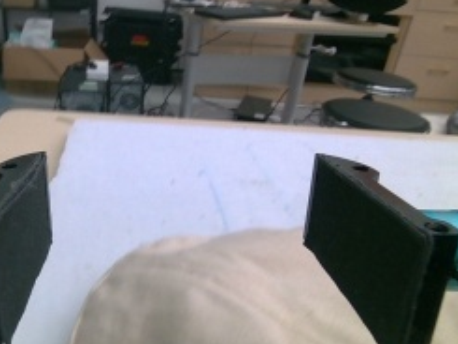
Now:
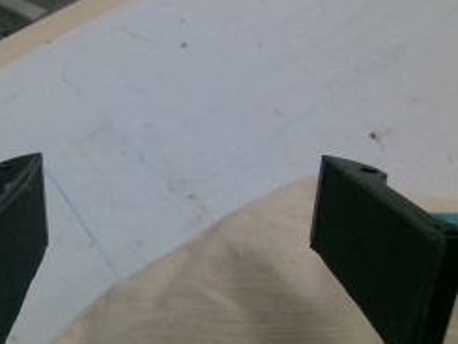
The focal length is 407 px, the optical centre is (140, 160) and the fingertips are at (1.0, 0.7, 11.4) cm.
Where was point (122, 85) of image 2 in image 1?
[290, 168]
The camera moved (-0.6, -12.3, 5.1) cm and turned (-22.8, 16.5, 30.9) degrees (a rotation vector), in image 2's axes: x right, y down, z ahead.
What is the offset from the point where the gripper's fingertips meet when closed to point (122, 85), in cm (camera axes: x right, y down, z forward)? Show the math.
Match in image 1: (290, 168)
Lens distortion: small
With the camera's turn undone = (290, 168) rotated by (22.8, -16.5, -30.9) degrees = (117, -43)
Shift in y = -43 - 85 = -128 px
Pixels from centre = -43 - 160 = -203 px
Depth = (focal length * move down - pixels from centre * move ahead) / shift = (407 * (-12.3) - (-203) * 5.1) / (-128) = (-5006.1 - (-1035.3)) / (-128) = -3970.8 / (-128) = 31.0 cm
Right of the camera = (x - centre x) * depth / focal length = (122 - 140) * 31.0 / 407 = -1.4 cm
Down from the camera = (y - centre y) * depth / focal length = (85 - 160) * 31.0 / 407 = -5.7 cm
From the fingertips = (right, down, depth) - fingertips = (-1.4, -5.7, 31.0) - (1.0, 0.7, 11.4) = (-2.4, -6.4, 19.6) cm
Is that point where the fingertips would close? no
